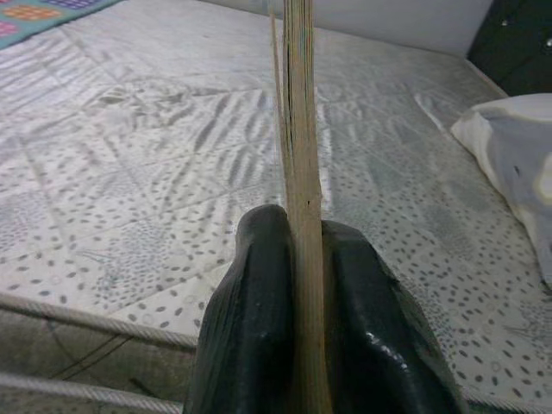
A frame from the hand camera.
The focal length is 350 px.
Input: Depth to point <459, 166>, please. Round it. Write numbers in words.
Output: twenty-six inches
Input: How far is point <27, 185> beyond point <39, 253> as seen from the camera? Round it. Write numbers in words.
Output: three inches
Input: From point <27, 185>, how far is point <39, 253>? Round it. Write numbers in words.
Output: five inches
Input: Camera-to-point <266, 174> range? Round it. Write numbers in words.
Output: twenty inches
